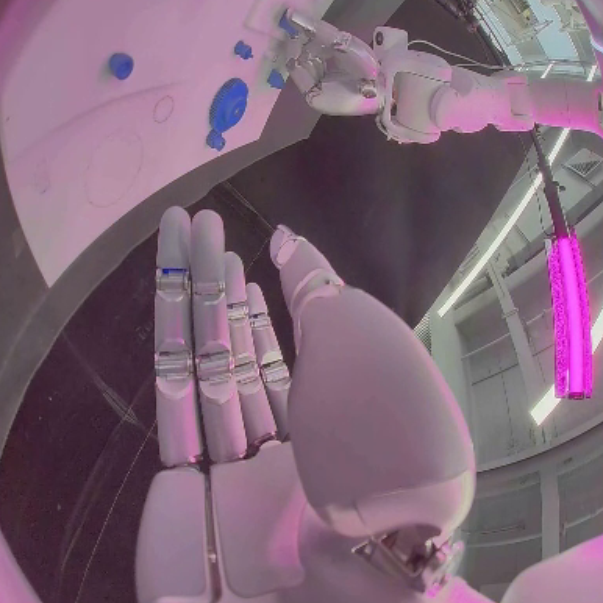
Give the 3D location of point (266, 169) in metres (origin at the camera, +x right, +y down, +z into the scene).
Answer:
(-0.170, -0.493, 0.916)

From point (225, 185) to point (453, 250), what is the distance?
51.24 inches

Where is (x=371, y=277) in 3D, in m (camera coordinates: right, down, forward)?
(0.404, -0.115, 1.187)

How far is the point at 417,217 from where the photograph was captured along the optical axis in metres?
1.034

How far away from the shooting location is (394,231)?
1074mm

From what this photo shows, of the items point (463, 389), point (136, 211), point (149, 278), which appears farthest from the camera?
point (463, 389)

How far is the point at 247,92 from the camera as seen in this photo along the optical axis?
0.226 m

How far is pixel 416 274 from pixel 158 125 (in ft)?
4.329

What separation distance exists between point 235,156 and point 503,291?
297.8cm

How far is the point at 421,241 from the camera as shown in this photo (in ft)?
3.565

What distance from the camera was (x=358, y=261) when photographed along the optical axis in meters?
1.149

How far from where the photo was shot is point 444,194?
96.9cm

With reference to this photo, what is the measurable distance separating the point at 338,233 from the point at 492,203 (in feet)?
3.477

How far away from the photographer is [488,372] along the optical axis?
6.320ft

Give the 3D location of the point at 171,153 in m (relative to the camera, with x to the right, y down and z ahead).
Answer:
(-0.152, -0.136, 0.198)

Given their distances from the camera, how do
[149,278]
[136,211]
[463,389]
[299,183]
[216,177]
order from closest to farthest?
[136,211], [216,177], [149,278], [299,183], [463,389]

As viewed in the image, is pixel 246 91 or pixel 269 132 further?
pixel 269 132

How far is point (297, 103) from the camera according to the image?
0.427 metres

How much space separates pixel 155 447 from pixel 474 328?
11.199ft

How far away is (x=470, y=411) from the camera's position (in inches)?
75.09

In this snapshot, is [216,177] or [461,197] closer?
[216,177]

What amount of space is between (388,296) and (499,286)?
2.021 meters
